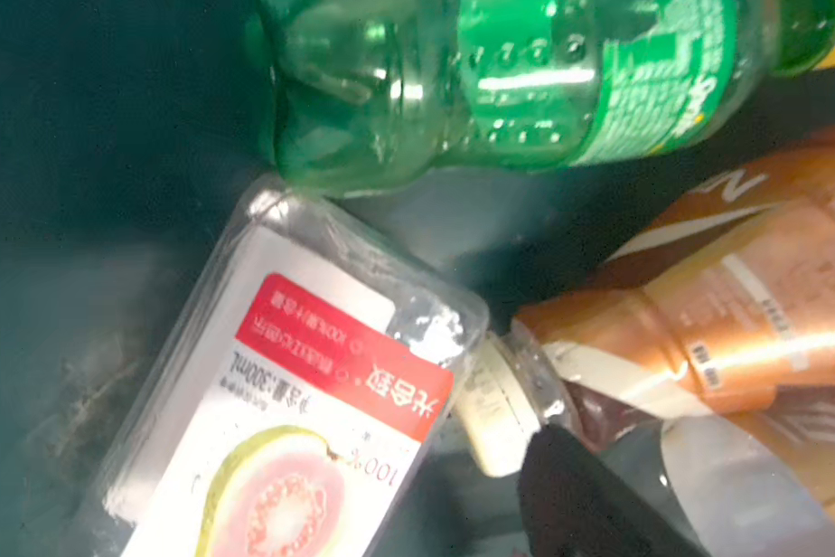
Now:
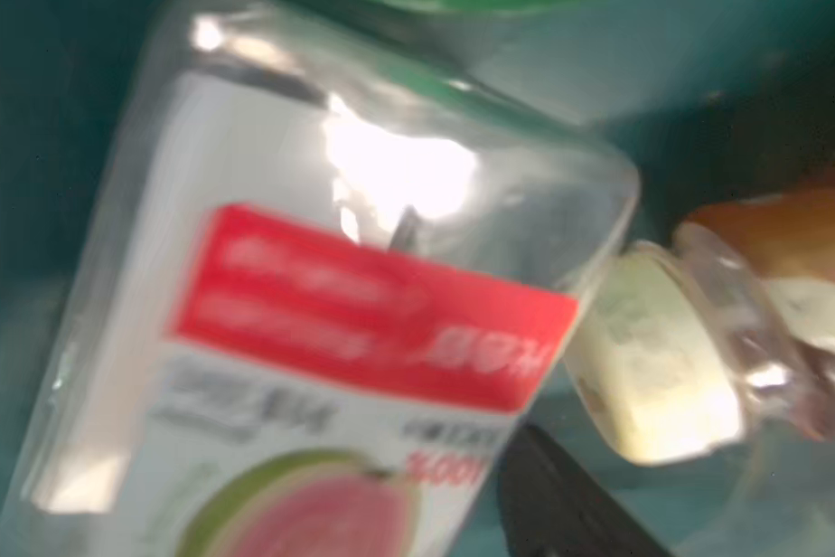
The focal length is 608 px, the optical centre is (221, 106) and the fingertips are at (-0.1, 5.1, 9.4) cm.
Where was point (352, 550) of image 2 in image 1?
[314, 506]
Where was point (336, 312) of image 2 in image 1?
[320, 343]
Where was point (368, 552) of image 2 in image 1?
[324, 509]
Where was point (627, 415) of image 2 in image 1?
[477, 436]
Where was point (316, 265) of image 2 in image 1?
[313, 314]
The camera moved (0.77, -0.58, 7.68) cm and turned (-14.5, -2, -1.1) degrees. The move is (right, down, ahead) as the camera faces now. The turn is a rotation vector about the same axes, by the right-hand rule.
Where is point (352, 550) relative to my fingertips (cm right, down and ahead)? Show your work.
Match in image 1: (314, 506)
Lens distortion: small
Without the rotation = (314, 506) rotated by (14.5, 2, 1.1) degrees = (318, 317)
Parallax in y = 317 − 550 = -233 px
Pixels from centre = 317 − 106 = 211 px
Depth = (focal length × move down − pixels from centre × move ahead) / parallax = (608 × (-0.58) − 211 × 7.68) / (-233) = (-352.64 − 1620.48) / (-233) = -1973.12 / (-233) = 8.5 cm
Right of the camera ≈ 1.8 cm
Down from the camera ≈ 5.7 cm
Offset = (right, down, depth) − fingertips = (1.8, 5.7, 8.5) − (-0.1, 5.1, 9.4) = (1.9, 0.6, -0.9) cm
Between the fingers? yes
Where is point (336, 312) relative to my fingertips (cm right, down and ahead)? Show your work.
Match in image 1: (320, 343)
Lens distortion: small, but non-square pixels can throw off triangulation
Depth ≈ 7.8 cm
Right of the camera ≈ 1.5 cm
Down from the camera ≈ 2.4 cm
Offset = (right, down, depth) − fingertips = (1.5, 2.4, 7.8) − (-0.1, 5.1, 9.4) = (1.6, -2.7, -1.6) cm
Between the fingers? no
